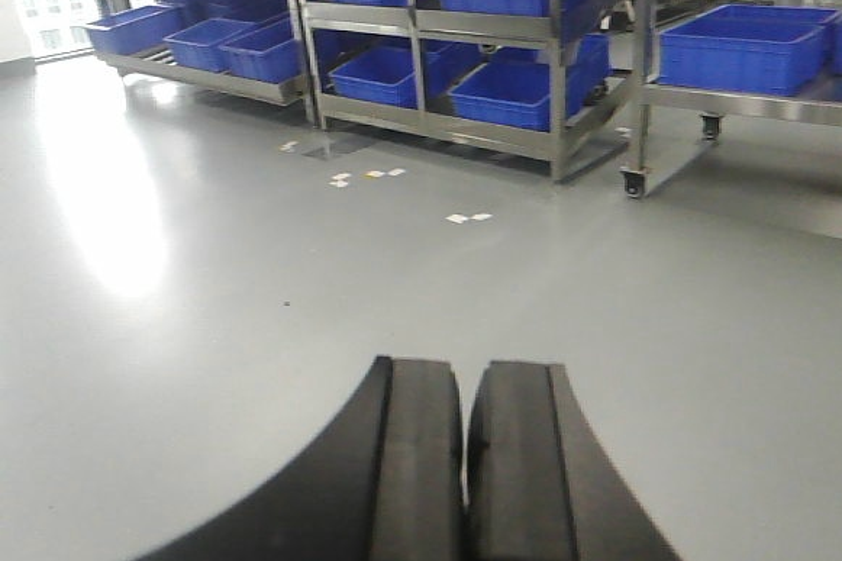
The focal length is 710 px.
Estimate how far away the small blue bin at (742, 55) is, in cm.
210.8
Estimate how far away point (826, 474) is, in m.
1.260
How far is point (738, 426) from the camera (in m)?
1.382
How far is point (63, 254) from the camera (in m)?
2.276
